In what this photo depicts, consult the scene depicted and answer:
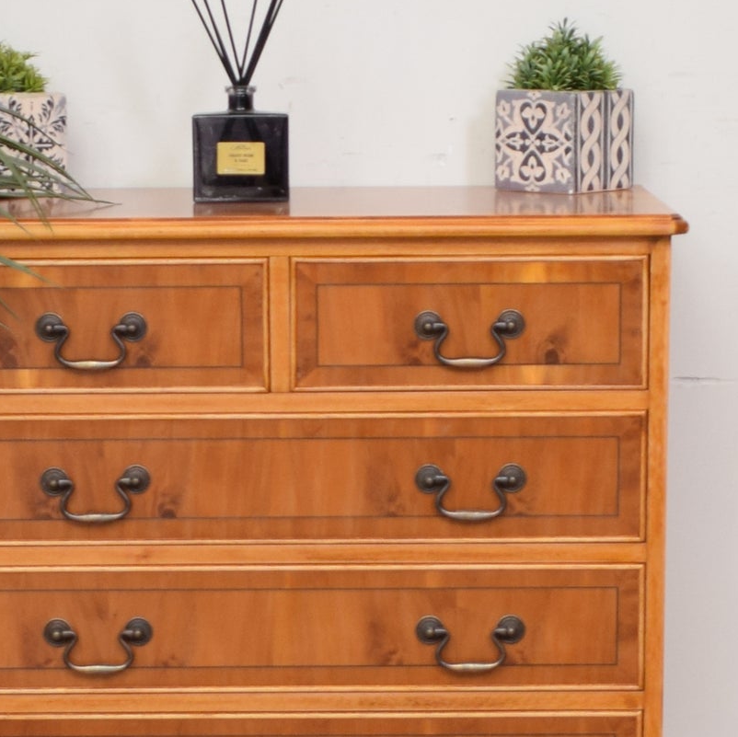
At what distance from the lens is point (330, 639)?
7.24 feet

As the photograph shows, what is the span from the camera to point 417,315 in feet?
7.09

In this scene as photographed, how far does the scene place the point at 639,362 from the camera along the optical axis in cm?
217

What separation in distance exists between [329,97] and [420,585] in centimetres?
79

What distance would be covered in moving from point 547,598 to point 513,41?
855 millimetres

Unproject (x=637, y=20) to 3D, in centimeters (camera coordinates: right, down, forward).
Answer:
(39, -50, 259)

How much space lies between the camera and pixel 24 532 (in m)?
2.18

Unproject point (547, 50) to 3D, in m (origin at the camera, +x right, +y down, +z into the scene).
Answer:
(0.24, -0.44, 2.47)

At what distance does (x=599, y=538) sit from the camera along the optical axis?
7.22ft

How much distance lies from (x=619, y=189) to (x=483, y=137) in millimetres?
261

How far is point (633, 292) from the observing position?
2.16 m

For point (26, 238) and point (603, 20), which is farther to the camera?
point (603, 20)

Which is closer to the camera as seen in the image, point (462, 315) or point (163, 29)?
point (462, 315)

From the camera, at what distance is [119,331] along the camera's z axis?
84.4 inches

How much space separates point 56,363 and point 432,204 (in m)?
0.54

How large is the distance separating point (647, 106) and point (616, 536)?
72cm

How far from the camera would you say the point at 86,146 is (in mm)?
2587

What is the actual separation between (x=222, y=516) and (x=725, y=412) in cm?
86

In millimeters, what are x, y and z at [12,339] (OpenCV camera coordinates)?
(-441, -37, 2147)

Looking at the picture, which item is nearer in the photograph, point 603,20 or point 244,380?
point 244,380

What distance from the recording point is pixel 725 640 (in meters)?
2.69
